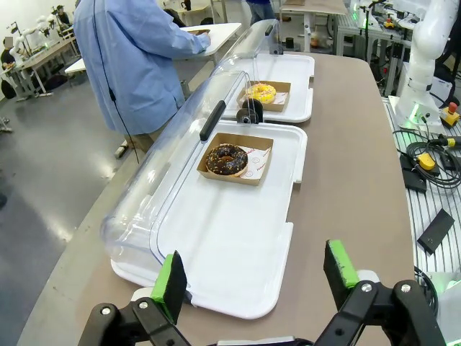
(1) Edge to edge, how wide is the chocolate donut located at (227, 160) in mm?
Solution: 90
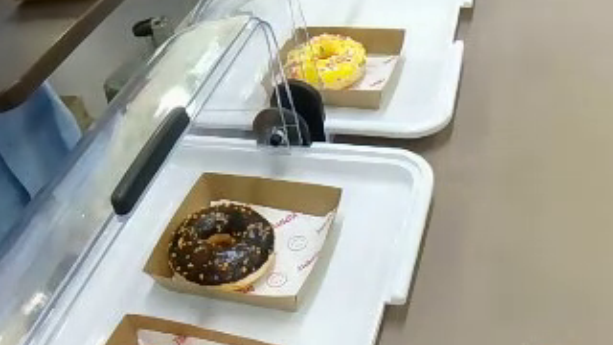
(2) Edge to edge, how wide is the cardboard box located at (295, 198) in mm?
Solution: 141
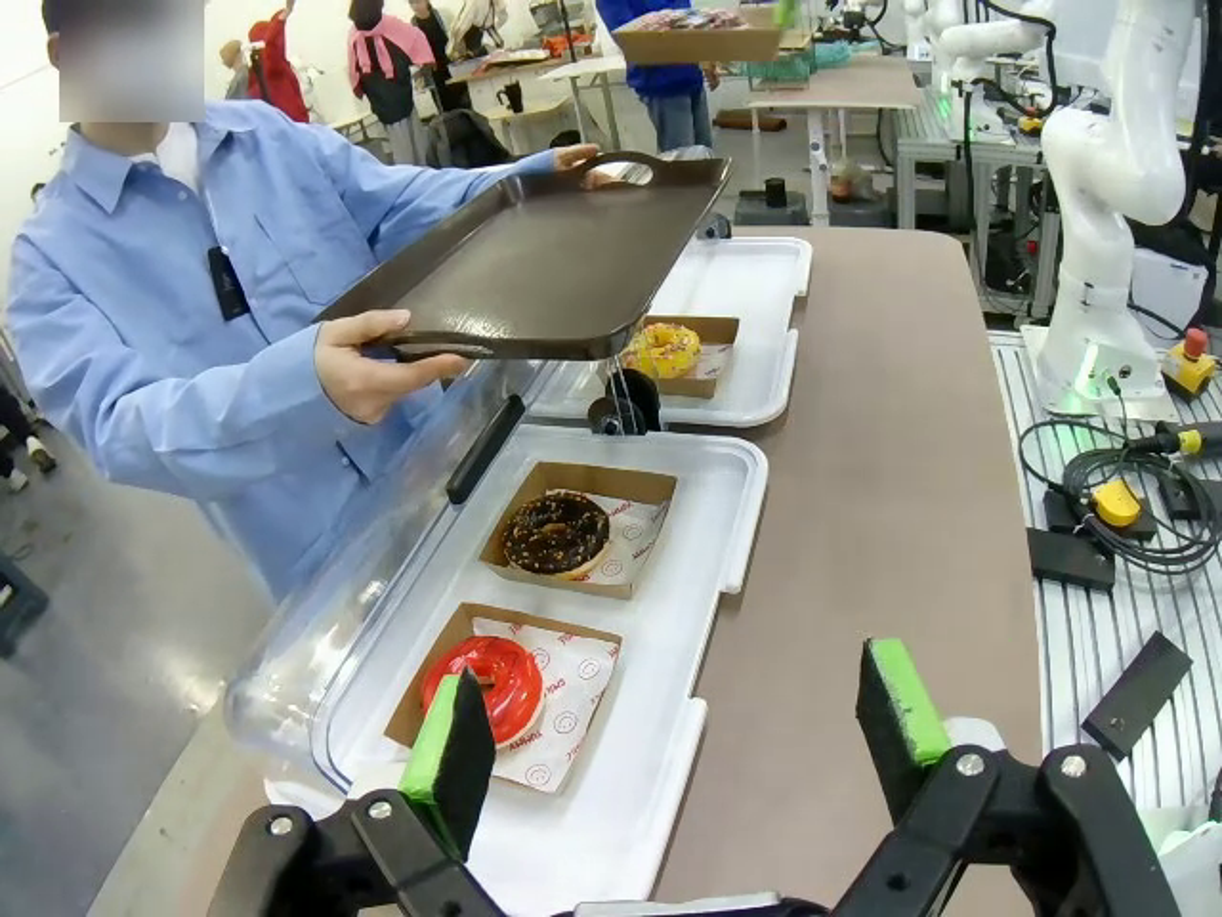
(3) Edge to edge, how wide is the chocolate nut donut located at (558, 535) in mm?
Solution: 89
